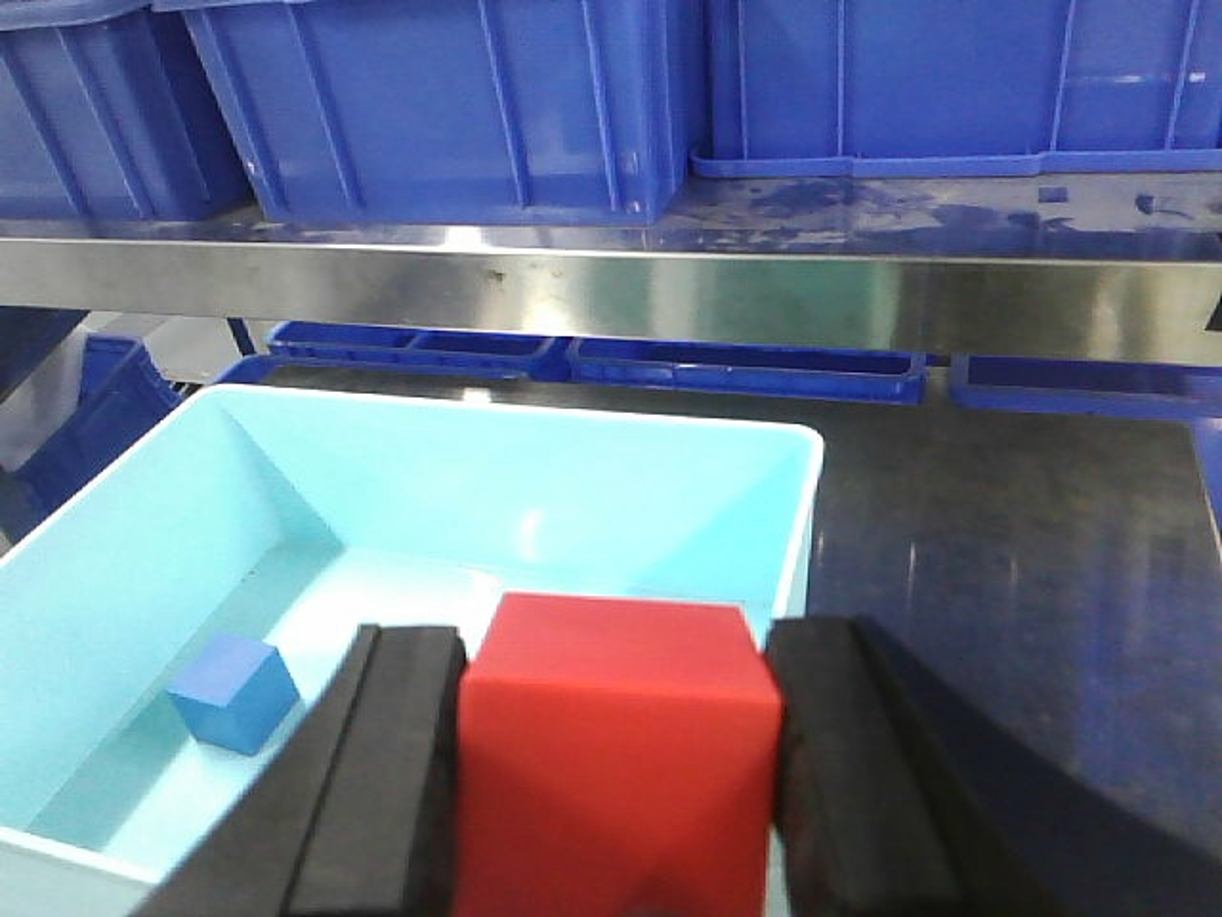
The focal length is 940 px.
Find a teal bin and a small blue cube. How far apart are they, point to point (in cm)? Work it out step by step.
Teal bin: pixel (575, 436), depth ~ 42.8 cm
Small blue cube: pixel (231, 694), depth ~ 40.1 cm
Difference in the image plane ~ 18.1 cm
Depth difference = 42.8 - 40.1 = 2.7 cm
Total distance = sqrt(difference in the image plane**2 + depth difference**2) = sqrt(18.1**2 + 2.7**2) = 18.3 cm
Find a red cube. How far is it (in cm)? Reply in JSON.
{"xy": [621, 747], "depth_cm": 9.6}
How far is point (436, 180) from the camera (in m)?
0.657
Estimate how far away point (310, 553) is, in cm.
51.6
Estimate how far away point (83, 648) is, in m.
0.416
